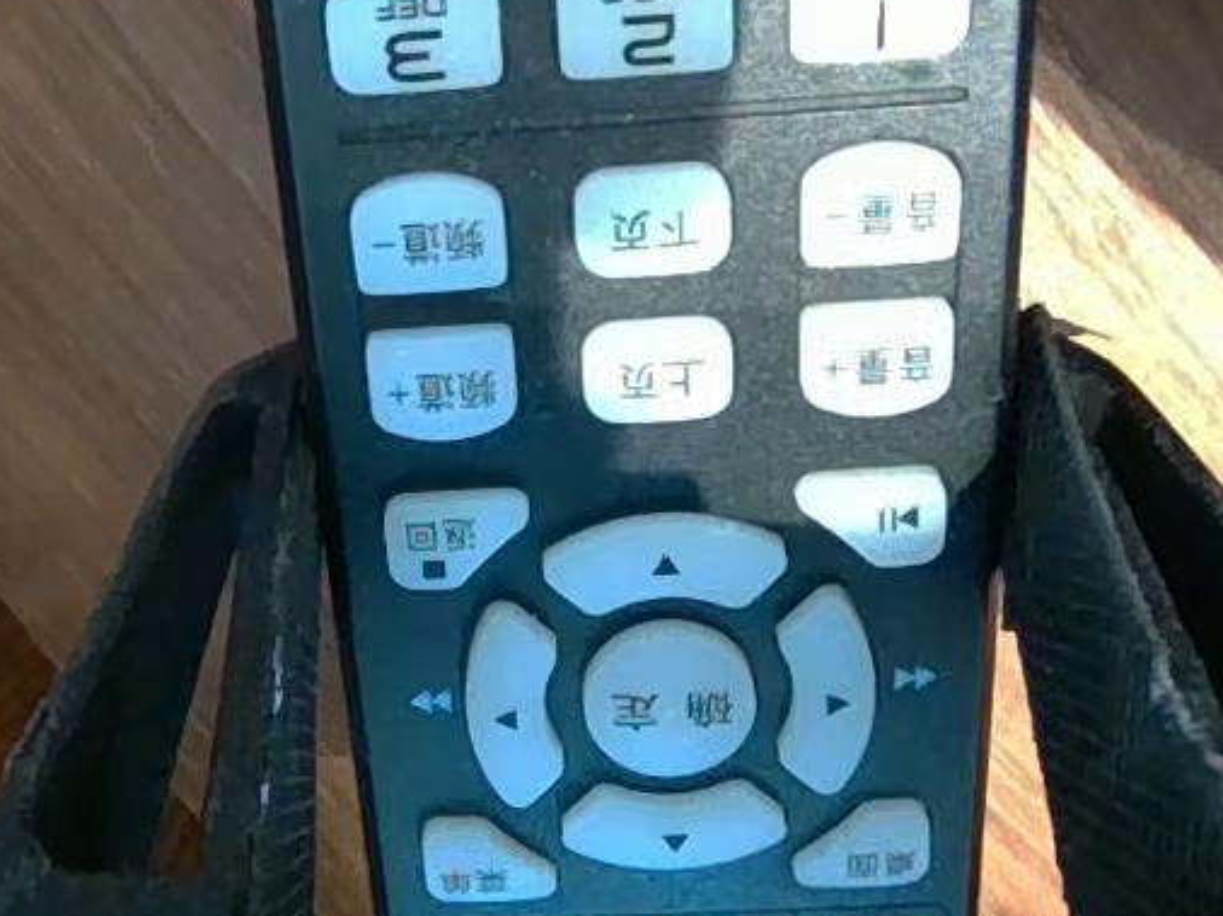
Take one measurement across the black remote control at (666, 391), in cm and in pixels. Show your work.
Actual size ~ 4.1 cm
Opposite edges: (320, 391), (1004, 391)
Size in pixels = 1004 - 320 = 684 px
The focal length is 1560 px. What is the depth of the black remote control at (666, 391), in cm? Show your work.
Distance = focal length * actual size / size in pixels = 1560 * 4.1 / 684 = 9.4 cm
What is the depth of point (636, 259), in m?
0.092
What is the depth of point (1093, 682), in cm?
8.3
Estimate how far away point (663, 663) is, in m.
0.100
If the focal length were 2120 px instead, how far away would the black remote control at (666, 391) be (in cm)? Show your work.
Distance = focal length * actual size / size in pixels = 2120 * 4.1 / 684 = 12.7 cm
